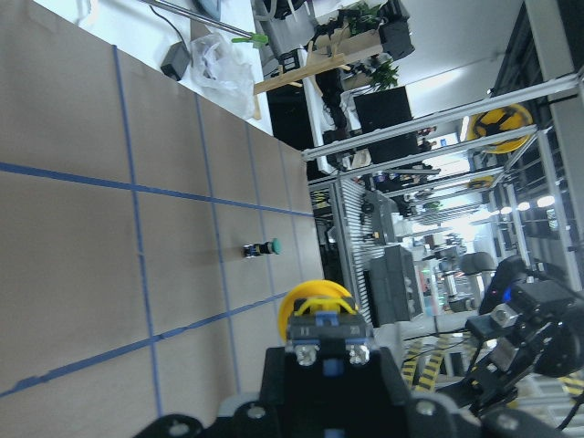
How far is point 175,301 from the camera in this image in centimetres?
71.2

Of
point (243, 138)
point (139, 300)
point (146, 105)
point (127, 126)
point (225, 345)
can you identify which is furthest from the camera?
point (243, 138)

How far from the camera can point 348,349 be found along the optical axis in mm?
139

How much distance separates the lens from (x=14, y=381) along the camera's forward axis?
1.424 ft

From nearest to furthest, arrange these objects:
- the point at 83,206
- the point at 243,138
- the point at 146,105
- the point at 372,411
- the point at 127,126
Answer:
the point at 372,411 < the point at 83,206 < the point at 127,126 < the point at 146,105 < the point at 243,138

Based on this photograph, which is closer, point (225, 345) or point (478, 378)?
point (478, 378)

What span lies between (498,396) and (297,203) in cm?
100.3

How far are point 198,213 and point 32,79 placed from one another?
37.4 centimetres

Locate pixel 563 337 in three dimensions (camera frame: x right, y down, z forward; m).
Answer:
(0.261, 0.118, 0.420)

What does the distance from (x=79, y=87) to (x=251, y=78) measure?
0.909 metres

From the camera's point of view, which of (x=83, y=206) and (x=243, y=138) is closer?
(x=83, y=206)

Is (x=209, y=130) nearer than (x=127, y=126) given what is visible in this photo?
No

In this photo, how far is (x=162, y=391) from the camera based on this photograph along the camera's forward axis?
0.638 m

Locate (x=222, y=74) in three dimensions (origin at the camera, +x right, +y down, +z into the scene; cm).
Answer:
(-24.3, -45.4, 134.5)

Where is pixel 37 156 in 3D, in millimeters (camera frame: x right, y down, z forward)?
(-318, -75, 517)

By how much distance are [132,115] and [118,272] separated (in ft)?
0.882

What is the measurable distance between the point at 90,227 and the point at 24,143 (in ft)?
0.431

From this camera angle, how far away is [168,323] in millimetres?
682

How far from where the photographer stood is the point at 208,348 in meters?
0.776

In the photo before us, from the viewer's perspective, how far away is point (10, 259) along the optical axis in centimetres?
45.8

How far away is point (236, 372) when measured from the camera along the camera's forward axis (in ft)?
2.793

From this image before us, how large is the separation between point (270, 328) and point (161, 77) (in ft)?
2.027

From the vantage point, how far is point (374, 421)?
4.95 inches
